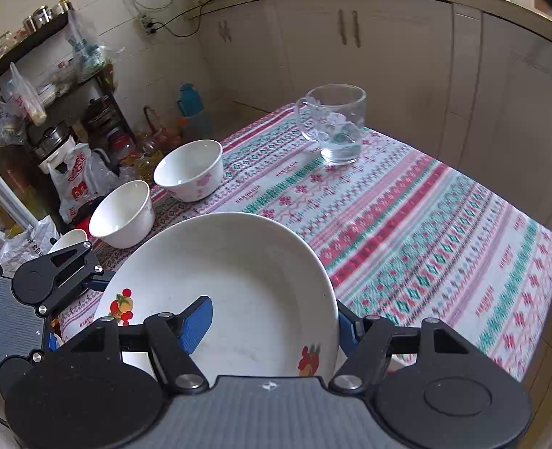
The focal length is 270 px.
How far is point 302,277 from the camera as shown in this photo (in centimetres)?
14.2

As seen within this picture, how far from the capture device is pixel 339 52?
852mm

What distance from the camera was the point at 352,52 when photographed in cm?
80.8

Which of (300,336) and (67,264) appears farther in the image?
(67,264)

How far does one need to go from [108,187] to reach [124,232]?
1.05 meters

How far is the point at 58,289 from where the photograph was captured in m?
0.16

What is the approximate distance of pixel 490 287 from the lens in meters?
0.21

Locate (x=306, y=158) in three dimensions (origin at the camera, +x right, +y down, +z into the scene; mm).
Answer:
(46, -100, 401)

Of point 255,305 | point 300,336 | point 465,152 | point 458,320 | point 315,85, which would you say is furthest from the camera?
point 315,85

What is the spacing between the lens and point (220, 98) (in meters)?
1.69

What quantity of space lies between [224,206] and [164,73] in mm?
1621

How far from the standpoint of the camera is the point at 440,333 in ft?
0.25

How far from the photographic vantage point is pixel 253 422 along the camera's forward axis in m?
0.04

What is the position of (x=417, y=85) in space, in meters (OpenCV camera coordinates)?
(0.459, -0.457, 0.703)

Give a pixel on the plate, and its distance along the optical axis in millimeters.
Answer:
(250,289), 162 millimeters

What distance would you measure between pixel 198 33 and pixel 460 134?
164.9 cm

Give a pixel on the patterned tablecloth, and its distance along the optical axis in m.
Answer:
(423, 223), 0.282 m

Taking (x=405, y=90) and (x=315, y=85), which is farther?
(x=315, y=85)

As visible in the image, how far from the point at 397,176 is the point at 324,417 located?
352 millimetres
